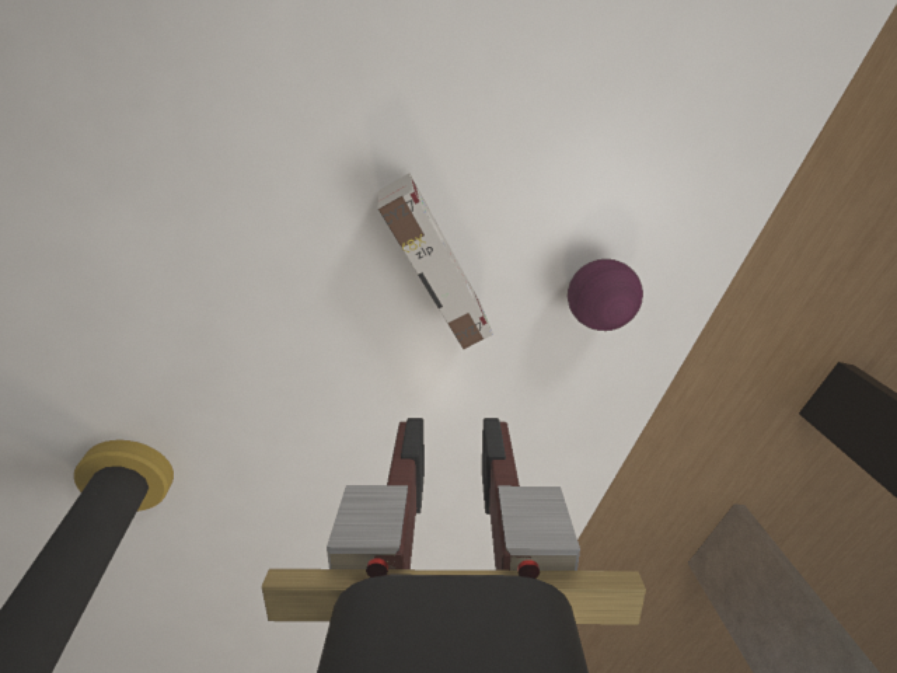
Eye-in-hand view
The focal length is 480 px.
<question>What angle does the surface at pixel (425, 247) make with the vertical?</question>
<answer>approx. 90 deg</answer>
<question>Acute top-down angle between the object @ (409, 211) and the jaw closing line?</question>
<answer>approx. 63 deg</answer>
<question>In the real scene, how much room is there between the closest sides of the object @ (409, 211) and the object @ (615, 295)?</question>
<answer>approx. 3.0 inches</answer>
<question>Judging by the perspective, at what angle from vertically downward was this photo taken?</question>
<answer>approx. 31 deg</answer>
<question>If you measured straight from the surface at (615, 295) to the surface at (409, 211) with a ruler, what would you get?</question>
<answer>approx. 7.4 inches</answer>
